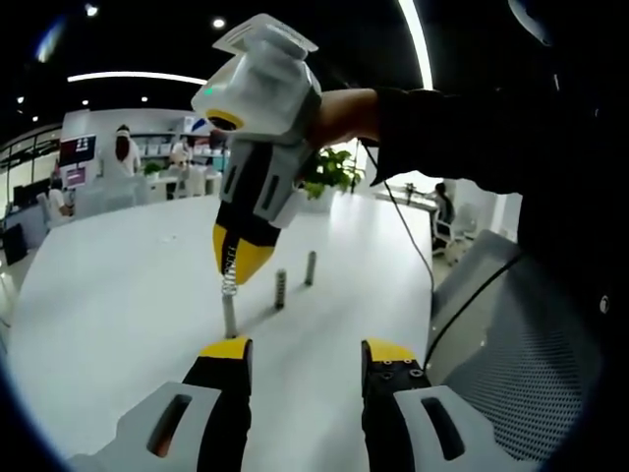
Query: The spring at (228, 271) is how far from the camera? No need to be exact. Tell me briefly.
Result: That's 18 centimeters.
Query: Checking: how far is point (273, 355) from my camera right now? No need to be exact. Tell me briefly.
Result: Its depth is about 20 centimeters.
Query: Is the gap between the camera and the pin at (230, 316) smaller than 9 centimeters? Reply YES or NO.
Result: NO
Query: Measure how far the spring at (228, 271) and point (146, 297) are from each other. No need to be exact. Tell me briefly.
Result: Roughly 19 centimeters in a straight line.
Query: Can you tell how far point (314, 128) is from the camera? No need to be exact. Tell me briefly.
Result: That's 14 centimeters.
